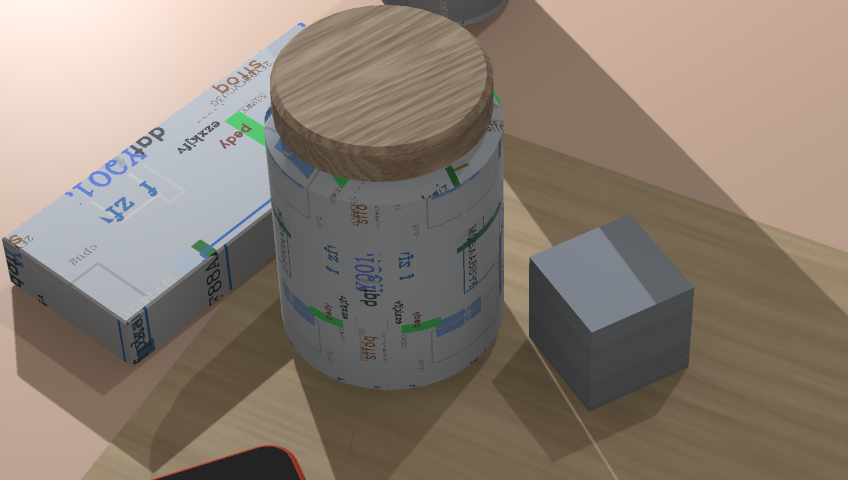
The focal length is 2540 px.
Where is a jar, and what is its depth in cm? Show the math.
Location: (387, 196)
Edges: (271, 200), (503, 194)
Span in the image = sqrt((503 - 271)**2 + (200 - 194)**2) = 232 px
Real span ~ 7.4 cm
Distance from the camera = focal length * real span / span in the image = 2540 * 7.4 / 232 = 81.0 cm
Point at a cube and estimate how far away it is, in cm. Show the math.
Location: (610, 312)
Edges: (577, 236), (645, 386)
Span in the image = sqrt((645 - 577)**2 + (386 - 236)**2) = 165 px
Real span ~ 5.5 cm
Distance from the camera = focal length * real span / span in the image = 2540 * 5.5 / 165 = 84.7 cm
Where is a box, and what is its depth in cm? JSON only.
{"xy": [159, 221], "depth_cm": 87.4}
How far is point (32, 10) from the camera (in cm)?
99.0
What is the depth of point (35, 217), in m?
0.877
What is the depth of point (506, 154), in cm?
92.6
